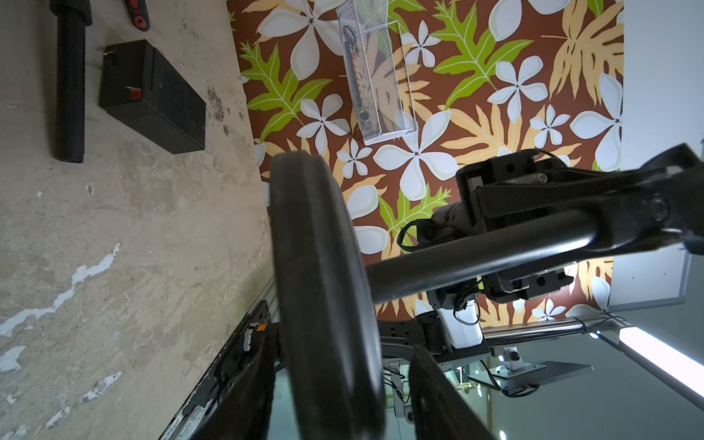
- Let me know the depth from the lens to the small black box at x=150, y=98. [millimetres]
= 250
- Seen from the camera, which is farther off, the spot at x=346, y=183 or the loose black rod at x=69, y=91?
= spot at x=346, y=183
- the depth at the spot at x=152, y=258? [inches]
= 11.4
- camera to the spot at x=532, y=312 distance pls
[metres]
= 0.777
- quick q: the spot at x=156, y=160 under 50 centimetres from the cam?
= Yes
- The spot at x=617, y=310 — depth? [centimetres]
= 83.4
